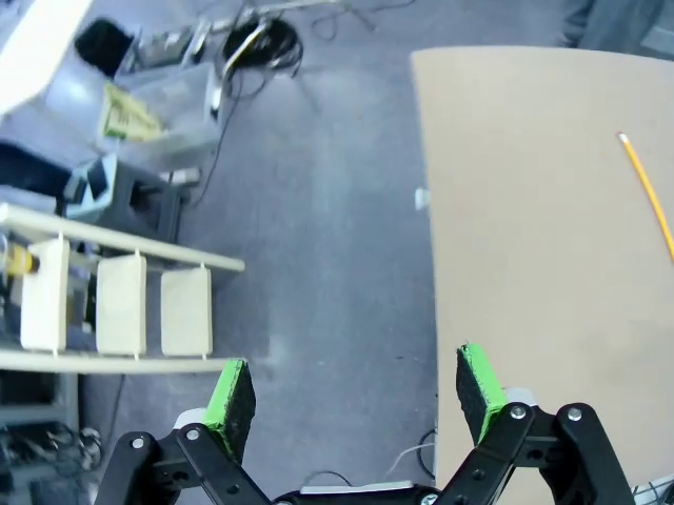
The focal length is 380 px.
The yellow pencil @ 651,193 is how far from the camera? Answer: It's 362 millimetres away.
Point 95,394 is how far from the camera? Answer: It's 1492 millimetres away.
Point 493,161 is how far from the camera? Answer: It's 421 millimetres away.
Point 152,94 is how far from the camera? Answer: It's 1663 millimetres away.
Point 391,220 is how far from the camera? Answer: It's 1323 millimetres away.
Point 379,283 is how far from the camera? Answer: It's 1280 millimetres away.
